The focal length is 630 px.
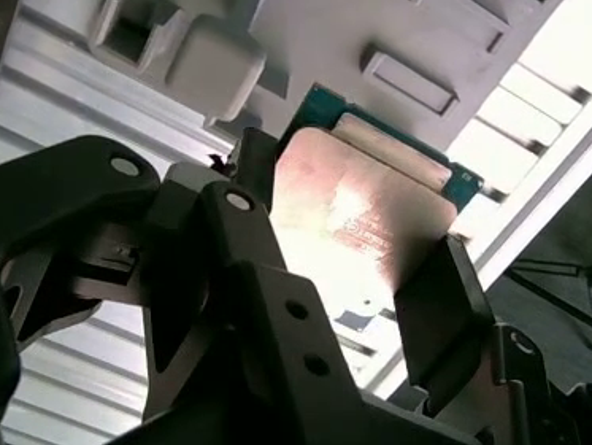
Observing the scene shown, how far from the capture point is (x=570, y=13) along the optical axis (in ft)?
1.163

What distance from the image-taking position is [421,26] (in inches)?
13.90

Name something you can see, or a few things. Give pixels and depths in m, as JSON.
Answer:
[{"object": "cpu", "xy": [369, 213], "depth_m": 0.141}]

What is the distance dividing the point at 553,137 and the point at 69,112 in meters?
0.301

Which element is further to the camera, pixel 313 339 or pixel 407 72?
pixel 407 72

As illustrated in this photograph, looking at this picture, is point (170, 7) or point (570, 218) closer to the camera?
point (170, 7)

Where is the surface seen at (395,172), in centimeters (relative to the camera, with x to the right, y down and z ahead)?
(2.1, -1.1, 13.6)

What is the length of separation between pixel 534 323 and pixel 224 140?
1.351 metres

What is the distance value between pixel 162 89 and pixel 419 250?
27.0 centimetres

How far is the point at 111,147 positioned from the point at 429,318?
7.6 cm

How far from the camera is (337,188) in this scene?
13.8cm

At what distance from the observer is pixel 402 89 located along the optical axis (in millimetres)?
364

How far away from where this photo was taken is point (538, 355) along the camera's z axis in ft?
0.377

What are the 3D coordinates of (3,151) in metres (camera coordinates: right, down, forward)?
(-0.188, -0.045, 0.408)

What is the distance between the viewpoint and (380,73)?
0.359 meters

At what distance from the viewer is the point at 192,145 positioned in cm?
40.3

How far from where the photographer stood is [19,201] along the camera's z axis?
0.287 ft

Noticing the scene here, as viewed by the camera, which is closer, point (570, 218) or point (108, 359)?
point (108, 359)
